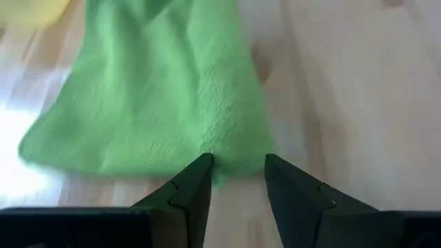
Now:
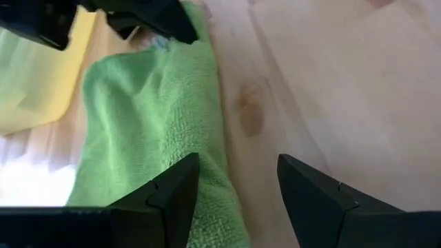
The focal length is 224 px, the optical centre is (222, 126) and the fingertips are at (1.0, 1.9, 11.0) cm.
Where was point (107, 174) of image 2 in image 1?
[101, 91]
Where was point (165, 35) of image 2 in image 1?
out of view
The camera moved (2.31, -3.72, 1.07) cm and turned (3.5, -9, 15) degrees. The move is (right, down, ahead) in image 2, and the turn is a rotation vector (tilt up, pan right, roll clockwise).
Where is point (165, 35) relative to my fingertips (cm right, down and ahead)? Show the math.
Match in image 1: out of view, so can't triangulate
Depth ≈ 19.6 cm
Right of the camera = (x − centre x) × depth / focal length = (165 − 222) × 19.6 / 224 = -5.0 cm
Down from the camera = (y − centre y) × depth / focal length = (35 − 126) × 19.6 / 224 = -8.0 cm
From the fingertips = (right, down, depth) − fingertips = (-5.0, -8.0, 19.6) − (1.0, 1.9, 11.0) = (-6.0, -9.9, 8.6) cm
Between the fingers? no
